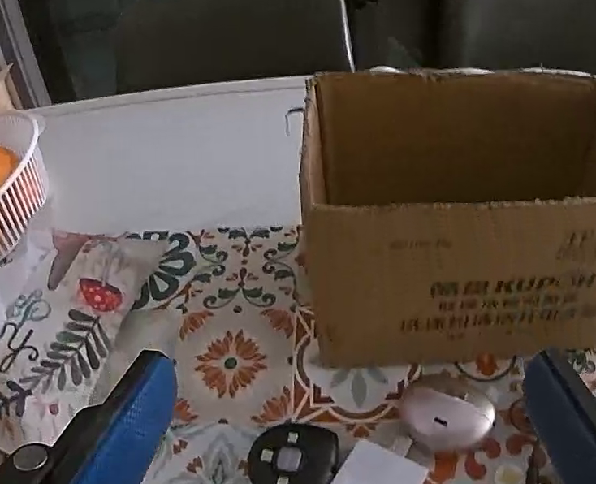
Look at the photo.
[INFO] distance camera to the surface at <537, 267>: 25.4 cm.
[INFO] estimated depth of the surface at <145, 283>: 42.7 cm.
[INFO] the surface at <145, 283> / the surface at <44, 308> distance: 11.1 cm.
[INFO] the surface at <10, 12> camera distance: 139.3 cm.
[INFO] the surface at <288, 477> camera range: 27.2 cm.
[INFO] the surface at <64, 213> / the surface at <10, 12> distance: 138.1 cm.
